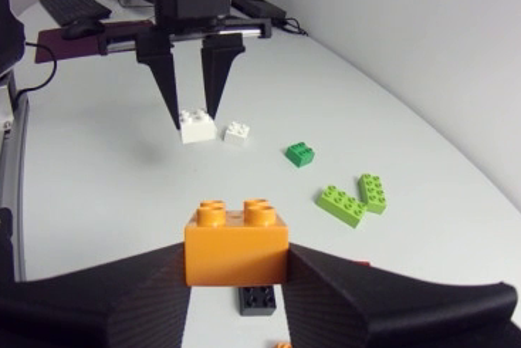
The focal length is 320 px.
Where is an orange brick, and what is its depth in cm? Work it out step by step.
Location: (236, 239)
Edge pixels: (185, 242), (287, 242)
Size in the image = 287 - 185 = 102 px
Actual size ≈ 3.0 cm
Depth = focal length * actual size / size in the image = 320 * 3.0 / 102 = 9.4 cm
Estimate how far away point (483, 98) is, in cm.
59.4
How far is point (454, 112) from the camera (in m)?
0.673
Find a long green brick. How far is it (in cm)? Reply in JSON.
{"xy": [341, 203], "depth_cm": 41.2}
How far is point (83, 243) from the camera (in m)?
0.312
